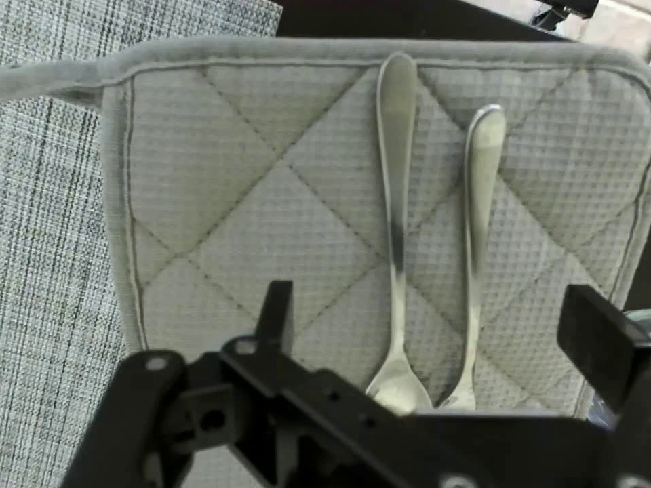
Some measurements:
As far as I can tell, the spot at pixel (100,344) is 32.3 centimeters from the camera.
Measured from the camera, the spot at pixel (529,399) is 22.8 centimeters away.
The direct distance between the spot at pixel (460,340) and the spot at pixel (590,323) works out to 6.8 centimeters.
The z-distance from the camera to the spot at pixel (304,225) is 18.0 centimeters.
